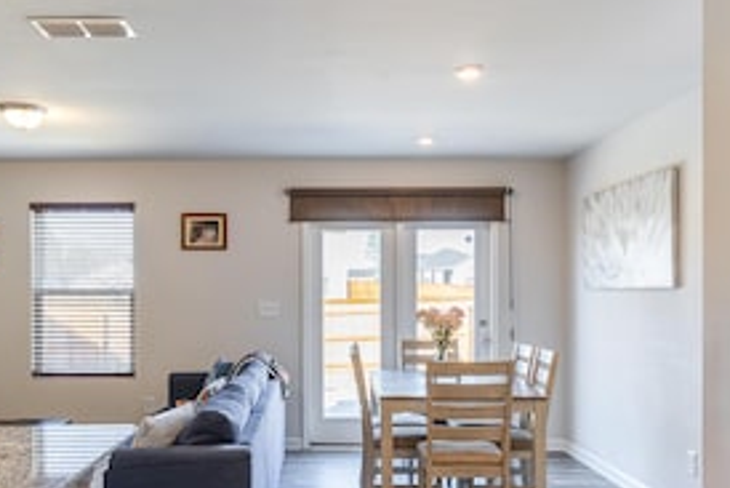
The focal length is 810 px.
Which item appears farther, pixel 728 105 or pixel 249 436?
pixel 249 436

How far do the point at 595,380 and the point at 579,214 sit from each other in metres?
1.27

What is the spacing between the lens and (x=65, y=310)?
6438 mm

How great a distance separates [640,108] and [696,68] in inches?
32.8

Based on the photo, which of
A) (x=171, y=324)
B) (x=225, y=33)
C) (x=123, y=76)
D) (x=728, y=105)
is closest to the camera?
(x=728, y=105)

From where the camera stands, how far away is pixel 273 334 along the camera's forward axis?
6486 millimetres

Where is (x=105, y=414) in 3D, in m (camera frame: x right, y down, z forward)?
(-2.12, 1.39, 6.37)

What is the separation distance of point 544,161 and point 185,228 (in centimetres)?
294

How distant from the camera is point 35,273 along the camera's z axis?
21.1 feet

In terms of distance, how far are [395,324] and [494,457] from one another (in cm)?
258

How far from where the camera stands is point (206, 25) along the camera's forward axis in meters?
3.25

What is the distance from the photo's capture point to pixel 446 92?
4.41 meters

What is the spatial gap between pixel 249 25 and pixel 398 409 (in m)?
2.15

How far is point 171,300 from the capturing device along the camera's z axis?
6447mm

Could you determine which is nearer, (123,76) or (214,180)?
(123,76)

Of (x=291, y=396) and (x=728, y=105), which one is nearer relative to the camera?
(x=728, y=105)

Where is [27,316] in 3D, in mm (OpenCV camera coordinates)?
(-2761, 590, 6393)

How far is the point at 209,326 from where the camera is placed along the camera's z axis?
6457 millimetres

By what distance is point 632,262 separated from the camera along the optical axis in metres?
5.22

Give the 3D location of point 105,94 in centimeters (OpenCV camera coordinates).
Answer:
(-141, -80, 433)

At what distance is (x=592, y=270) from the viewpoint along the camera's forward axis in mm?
5987

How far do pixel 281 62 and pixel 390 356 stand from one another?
11.1ft

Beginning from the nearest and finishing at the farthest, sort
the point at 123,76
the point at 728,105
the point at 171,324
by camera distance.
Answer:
the point at 728,105 < the point at 123,76 < the point at 171,324
